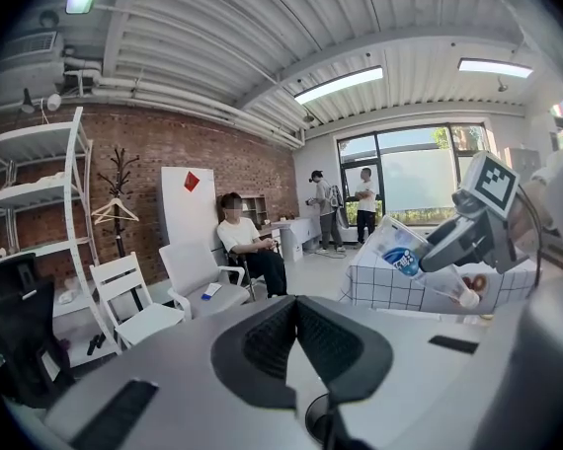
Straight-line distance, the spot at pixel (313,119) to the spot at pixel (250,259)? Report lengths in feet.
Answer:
7.8
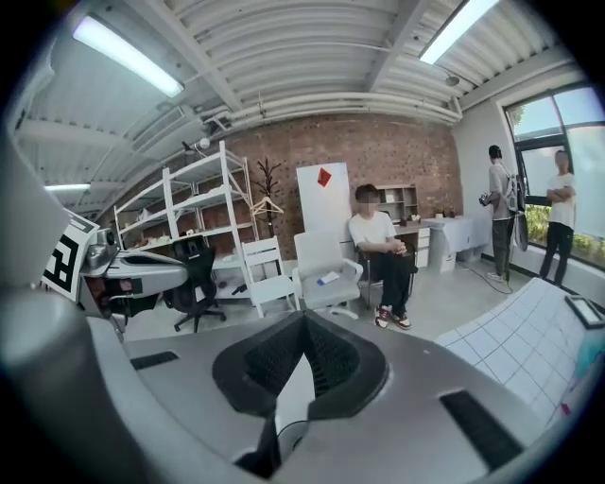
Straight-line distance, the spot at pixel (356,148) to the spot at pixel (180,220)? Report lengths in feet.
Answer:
10.5
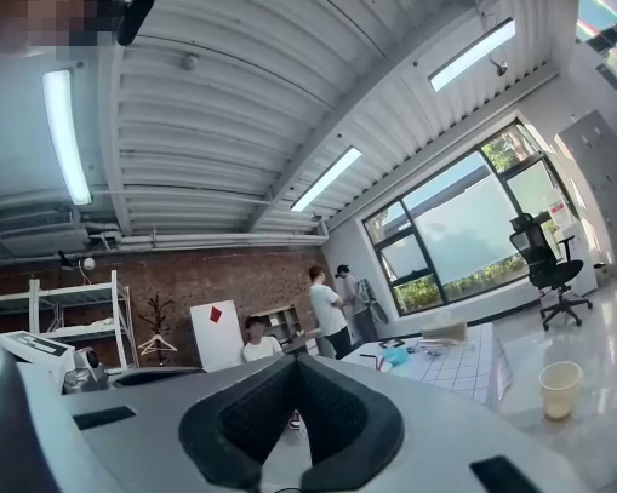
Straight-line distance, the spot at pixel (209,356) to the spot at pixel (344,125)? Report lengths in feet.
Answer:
9.1
